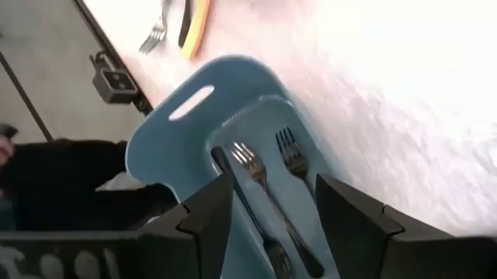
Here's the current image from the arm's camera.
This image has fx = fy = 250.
9 centimeters forward along the gripper axis — would that still leave it short of the fork at <293, 158>?
(1) Yes (2) No
(1)
Tell me the sideways distance I'd have to cover to line up with the fork at <293, 158>.
(1) 4.2 centimeters to the right (2) 4.2 centimeters to the left
(1)
